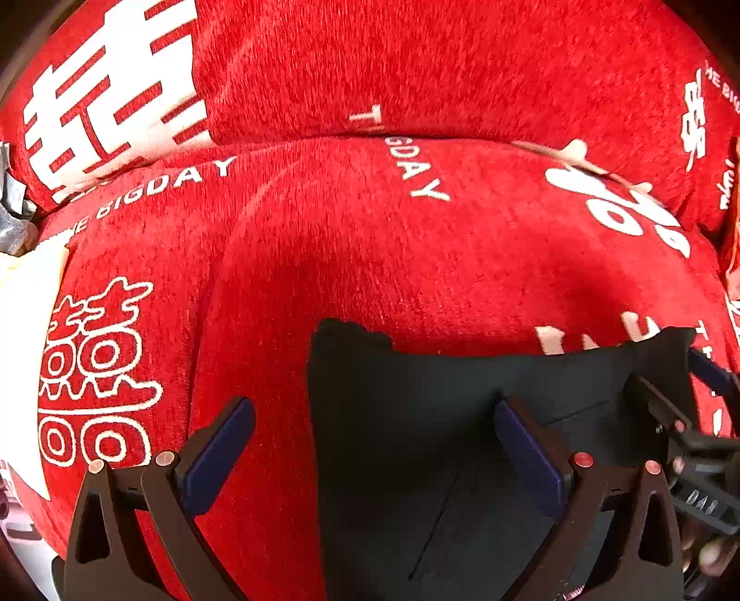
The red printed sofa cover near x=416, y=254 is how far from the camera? Somewhere near 192 millimetres.
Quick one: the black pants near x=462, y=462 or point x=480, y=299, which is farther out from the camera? It's point x=480, y=299.
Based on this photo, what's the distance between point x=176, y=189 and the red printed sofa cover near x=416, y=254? That's roughly 253 millimetres.
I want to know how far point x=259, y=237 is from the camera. About 214 millimetres from the camera.
